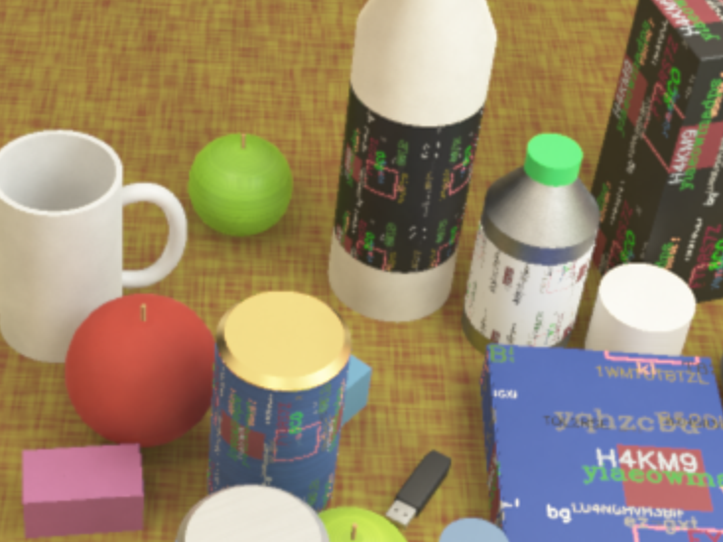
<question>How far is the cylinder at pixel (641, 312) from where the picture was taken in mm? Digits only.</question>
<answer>932</answer>
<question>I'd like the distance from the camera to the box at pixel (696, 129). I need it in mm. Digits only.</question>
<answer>899</answer>
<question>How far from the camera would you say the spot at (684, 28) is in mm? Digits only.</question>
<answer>882</answer>
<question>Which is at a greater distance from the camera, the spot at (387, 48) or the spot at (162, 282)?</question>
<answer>spot at (162, 282)</answer>
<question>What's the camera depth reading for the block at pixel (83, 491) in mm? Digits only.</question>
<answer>824</answer>
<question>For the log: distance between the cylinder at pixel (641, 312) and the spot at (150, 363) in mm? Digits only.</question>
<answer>285</answer>
